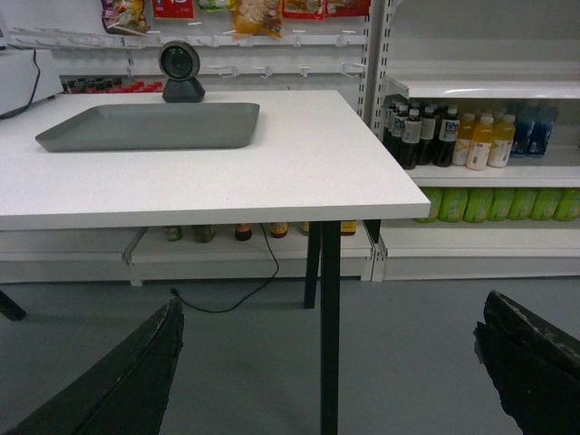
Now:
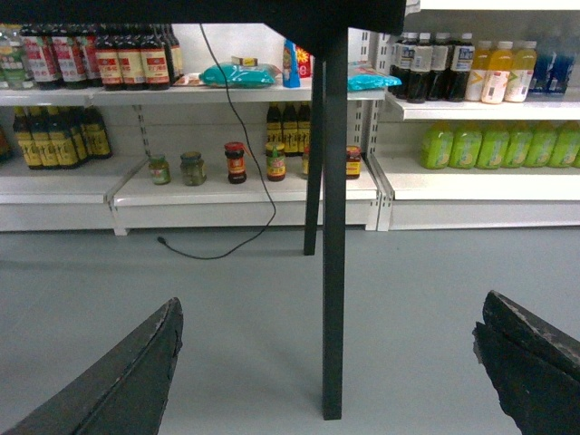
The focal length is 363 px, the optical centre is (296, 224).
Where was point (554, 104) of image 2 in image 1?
[533, 169]
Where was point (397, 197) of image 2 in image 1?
[390, 254]
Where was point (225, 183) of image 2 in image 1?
[232, 240]
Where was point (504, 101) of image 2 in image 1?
[487, 165]
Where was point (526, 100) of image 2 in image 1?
[508, 164]
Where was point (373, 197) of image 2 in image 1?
[368, 254]
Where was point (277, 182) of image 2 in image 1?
[280, 239]
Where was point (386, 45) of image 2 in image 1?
[380, 109]
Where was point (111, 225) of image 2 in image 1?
[128, 277]
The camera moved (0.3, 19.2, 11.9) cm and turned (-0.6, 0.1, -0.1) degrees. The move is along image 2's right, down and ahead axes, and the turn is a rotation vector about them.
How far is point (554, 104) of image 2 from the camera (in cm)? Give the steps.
In image 1: (533, 169)
Lens distortion: small
With the camera's turn undone = (533, 169) rotated by (0.6, -0.1, 0.1) degrees = (533, 166)
Shift in y = 166 − 104 = 62 px
Pixels from centre = 166 − 224 = -58 px
Depth = (focal length × move down − pixels from centre × move ahead) / shift = (363 × 19.2 − (-58) × 11.9) / 62 = (6969.6 − (-690.2)) / 62 = 7659.8 / 62 = 123.5 cm
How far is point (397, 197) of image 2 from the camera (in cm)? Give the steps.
In image 1: (390, 254)
Lens distortion: small
With the camera's turn undone = (390, 254) rotated by (0.6, -0.1, 0.1) degrees = (389, 250)
Shift in y = 250 − 197 = 53 px
Pixels from centre = 250 − 224 = 26 px
Depth = (focal length × move down − pixels from centre × move ahead) / shift = (363 × 19.2 − 26 × 11.9) / 53 = (6969.6 − 309.4) / 53 = 6660.2 / 53 = 125.7 cm
